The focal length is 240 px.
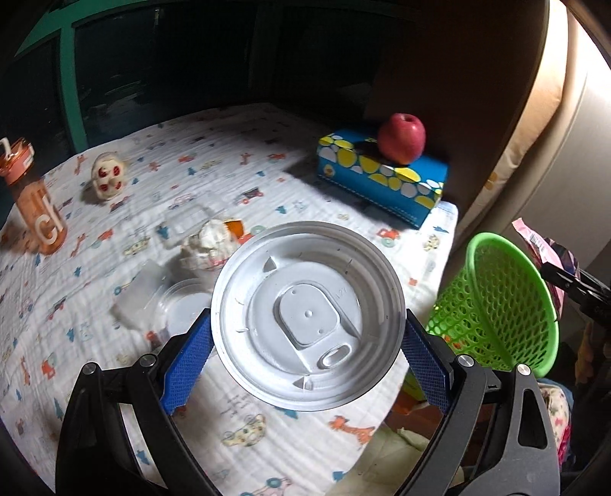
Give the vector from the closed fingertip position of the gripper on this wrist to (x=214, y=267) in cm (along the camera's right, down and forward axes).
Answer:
(-9.4, -1.3, 9.6)

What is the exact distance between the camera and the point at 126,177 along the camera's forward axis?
1.232 ft

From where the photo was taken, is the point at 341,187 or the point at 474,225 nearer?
the point at 341,187

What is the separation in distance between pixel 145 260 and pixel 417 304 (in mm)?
371

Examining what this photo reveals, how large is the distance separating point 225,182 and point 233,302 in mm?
340

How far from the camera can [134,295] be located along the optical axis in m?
0.212

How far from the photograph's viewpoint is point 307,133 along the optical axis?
0.582 m

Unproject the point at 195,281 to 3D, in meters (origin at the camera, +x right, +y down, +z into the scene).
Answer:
(-0.136, 0.042, 0.261)

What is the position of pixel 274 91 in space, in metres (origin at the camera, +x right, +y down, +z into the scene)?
(-0.120, -0.564, 0.719)

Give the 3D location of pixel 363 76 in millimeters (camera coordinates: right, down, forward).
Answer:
(156, -473, 514)

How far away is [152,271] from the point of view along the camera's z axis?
0.768 feet

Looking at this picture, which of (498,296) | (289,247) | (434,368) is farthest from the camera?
(498,296)

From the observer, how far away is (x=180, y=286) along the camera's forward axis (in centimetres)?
25.2

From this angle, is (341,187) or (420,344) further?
(341,187)

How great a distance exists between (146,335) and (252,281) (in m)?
0.194

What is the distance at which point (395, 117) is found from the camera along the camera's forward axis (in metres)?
0.314

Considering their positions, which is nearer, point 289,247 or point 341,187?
point 289,247

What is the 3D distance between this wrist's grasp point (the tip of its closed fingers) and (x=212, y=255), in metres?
0.131

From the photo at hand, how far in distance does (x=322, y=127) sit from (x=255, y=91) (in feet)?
1.045

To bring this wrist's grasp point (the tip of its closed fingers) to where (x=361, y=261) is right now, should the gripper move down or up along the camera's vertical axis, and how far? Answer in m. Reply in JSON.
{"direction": "up", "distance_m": 0.027}

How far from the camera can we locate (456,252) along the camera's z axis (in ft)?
3.098

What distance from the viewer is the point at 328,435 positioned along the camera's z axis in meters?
0.170

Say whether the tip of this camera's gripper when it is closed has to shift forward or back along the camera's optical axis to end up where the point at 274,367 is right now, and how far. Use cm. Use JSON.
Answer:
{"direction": "back", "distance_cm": 2.8}

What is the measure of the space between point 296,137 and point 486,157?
451 millimetres

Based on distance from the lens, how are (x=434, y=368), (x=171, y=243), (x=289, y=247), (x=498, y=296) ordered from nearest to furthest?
(x=434, y=368), (x=289, y=247), (x=171, y=243), (x=498, y=296)

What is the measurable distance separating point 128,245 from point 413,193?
1.459 ft

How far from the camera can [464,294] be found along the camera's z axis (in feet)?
0.909
